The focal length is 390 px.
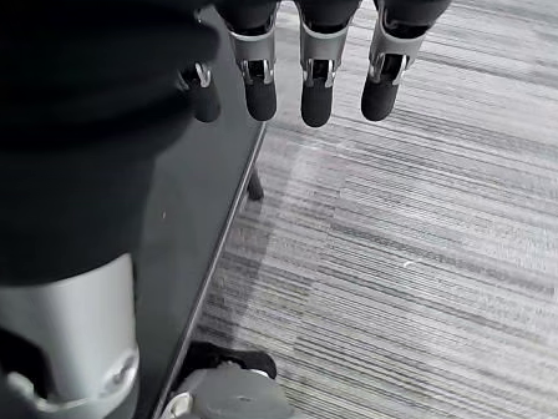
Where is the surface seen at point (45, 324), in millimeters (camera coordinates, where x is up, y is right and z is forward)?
(-20, -41, 71)

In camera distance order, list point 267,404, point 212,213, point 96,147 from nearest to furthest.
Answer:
point 96,147, point 267,404, point 212,213

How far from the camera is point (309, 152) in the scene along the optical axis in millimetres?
630

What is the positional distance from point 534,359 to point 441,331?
12.5 centimetres

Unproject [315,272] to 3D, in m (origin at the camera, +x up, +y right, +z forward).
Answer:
(-0.093, 0.055, 0.583)

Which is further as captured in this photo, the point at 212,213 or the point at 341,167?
the point at 341,167

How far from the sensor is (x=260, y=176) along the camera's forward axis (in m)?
0.63

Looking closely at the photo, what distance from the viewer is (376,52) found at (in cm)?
13.9

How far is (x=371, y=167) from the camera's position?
61.5cm

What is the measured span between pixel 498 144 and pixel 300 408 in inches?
19.30

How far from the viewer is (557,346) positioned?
0.53 metres

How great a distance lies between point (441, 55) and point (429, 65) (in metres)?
0.03

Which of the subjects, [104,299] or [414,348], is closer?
[104,299]

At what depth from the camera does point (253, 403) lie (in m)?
0.28

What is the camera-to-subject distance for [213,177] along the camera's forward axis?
0.31 meters

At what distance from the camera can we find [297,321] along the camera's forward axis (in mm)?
569

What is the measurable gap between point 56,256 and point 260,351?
537 mm
